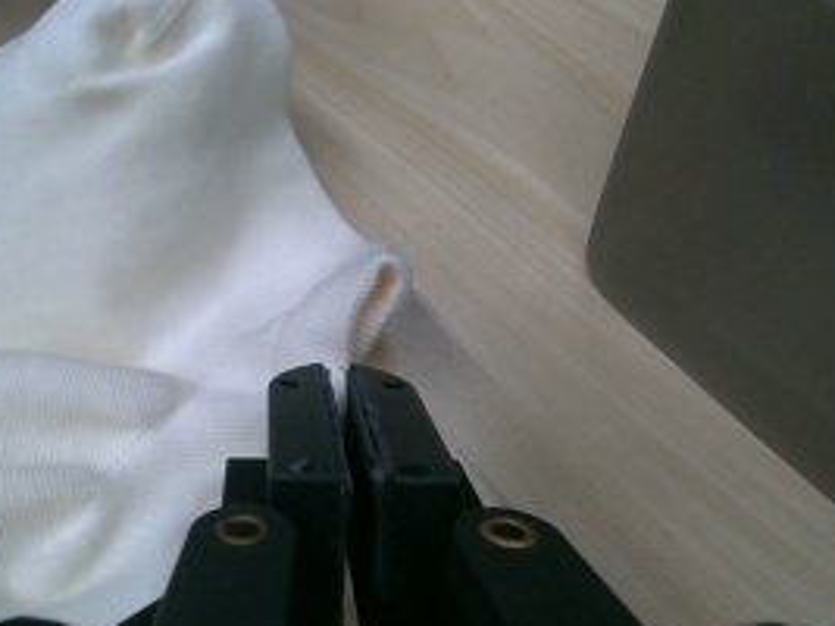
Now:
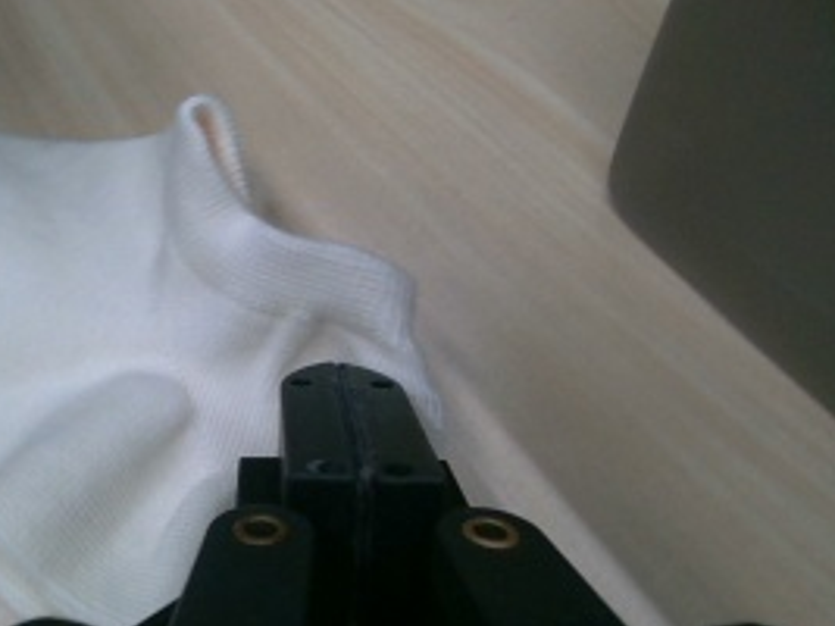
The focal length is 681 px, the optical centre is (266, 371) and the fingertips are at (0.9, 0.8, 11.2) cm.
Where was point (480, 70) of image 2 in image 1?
[463, 153]
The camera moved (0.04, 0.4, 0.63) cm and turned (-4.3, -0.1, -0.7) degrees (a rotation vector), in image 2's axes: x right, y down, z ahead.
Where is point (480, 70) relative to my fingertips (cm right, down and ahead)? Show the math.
Same point in image 1: (463, 153)
Lens distortion: small
Without the rotation = (463, 153) rotated by (4.3, 0.1, 0.7) degrees = (473, 98)
Disparity in y = 98 - 70 = 28 px
Pixels from centre = 98 - 371 = -273 px
Depth = (focal length * move down - pixels from centre * move ahead) / disparity = (681 * 0.4 - (-273) * 0.63) / 28 = (272.4 - (-171.99)) / 28 = 444.39 / 28 = 15.9 cm
Right of the camera = (x - centre x) * depth / focal length = (480 - 266) * 15.9 / 681 = 5.0 cm
Down from the camera = (y - centre y) * depth / focal length = (70 - 371) * 15.9 / 681 = -7.0 cm
From the fingertips = (right, down, depth) - fingertips = (5.0, -7.0, 15.9) - (0.9, 0.8, 11.2) = (4.1, -7.8, 4.7) cm
Between the fingers? no
